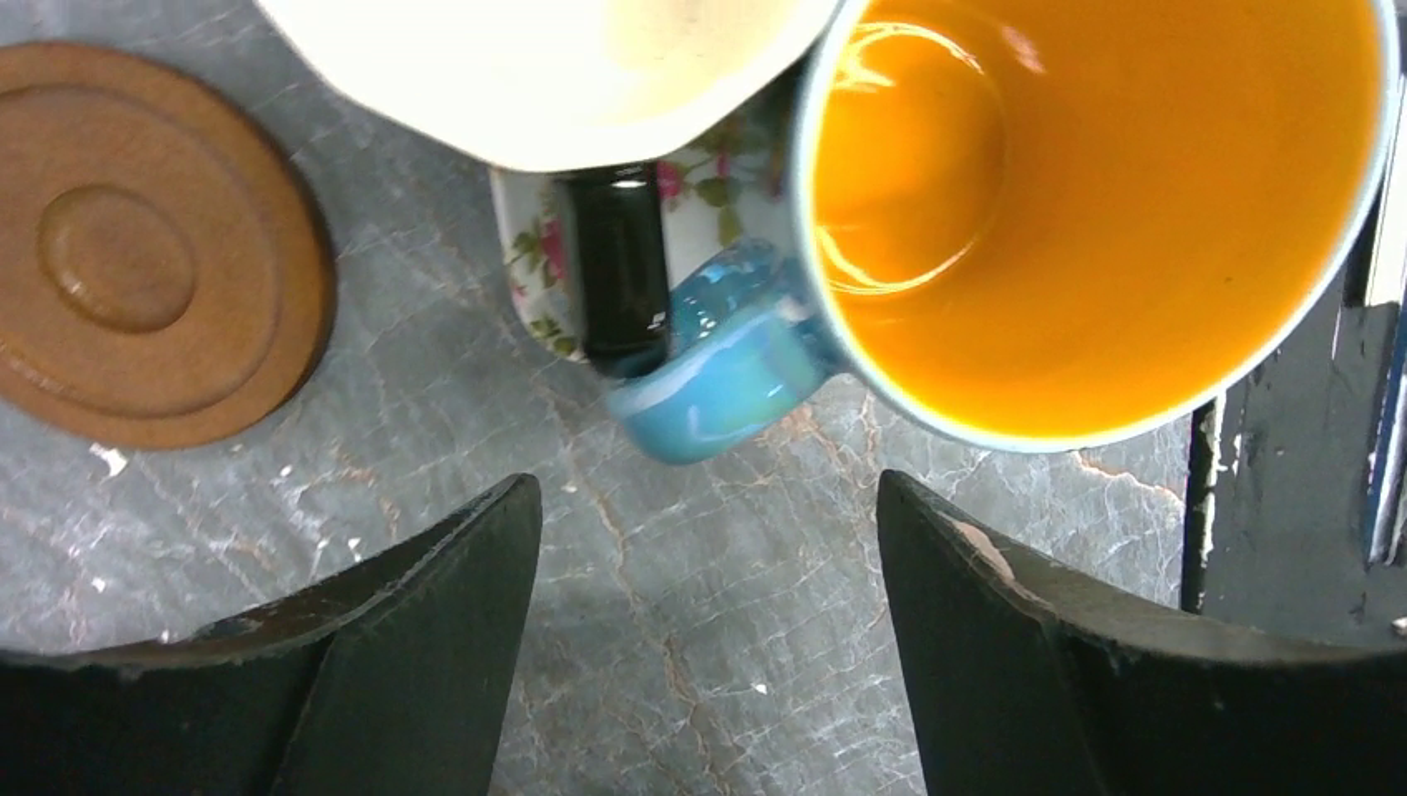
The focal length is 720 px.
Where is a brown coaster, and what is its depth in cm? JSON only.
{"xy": [150, 251], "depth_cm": 19.7}
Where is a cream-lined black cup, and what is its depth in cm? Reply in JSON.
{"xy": [548, 68], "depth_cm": 9.3}
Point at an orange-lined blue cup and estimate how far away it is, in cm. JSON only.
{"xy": [1080, 199], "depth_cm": 15.3}
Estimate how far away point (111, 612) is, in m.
0.238
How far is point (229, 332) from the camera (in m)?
0.203
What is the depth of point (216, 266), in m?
0.198
